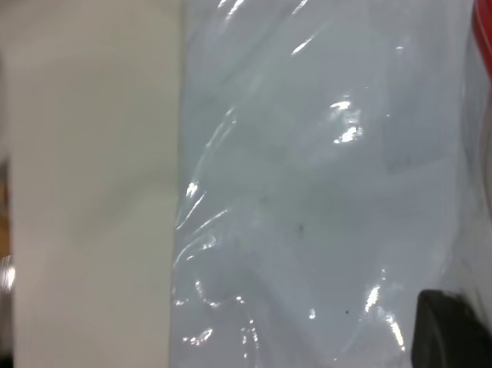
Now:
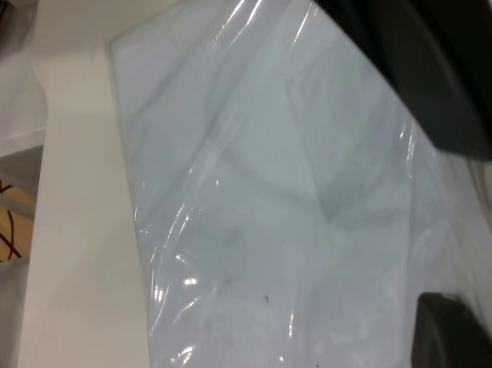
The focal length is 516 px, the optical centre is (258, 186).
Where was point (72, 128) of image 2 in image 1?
[37, 73]
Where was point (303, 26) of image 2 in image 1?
out of view
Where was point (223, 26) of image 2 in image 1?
out of view
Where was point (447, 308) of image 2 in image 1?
on the gripper
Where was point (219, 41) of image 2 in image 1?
out of view
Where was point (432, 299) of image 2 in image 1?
on the gripper
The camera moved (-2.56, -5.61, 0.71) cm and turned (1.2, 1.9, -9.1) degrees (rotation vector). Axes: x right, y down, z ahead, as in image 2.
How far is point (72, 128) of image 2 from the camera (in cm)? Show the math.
Same point in image 1: (37, 73)
Lens distortion: small
Without the rotation = (37, 73) rotated by (-1.2, -1.9, 9.1) degrees = (38, 48)
Disparity in y = 48 − 128 = -80 px
Pixels from centre = 48 − 186 = -138 px
Depth = (focal length × move down − pixels from centre × move ahead) / disparity = (516 × (-5.61) − (-138) × 0.71) / (-80) = (-2894.76 − (-97.98)) / (-80) = -2796.78 / (-80) = 35.0 cm
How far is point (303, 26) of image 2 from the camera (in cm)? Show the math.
Same point in image 1: out of view, so can't triangulate
Depth ≈ 30.2 cm
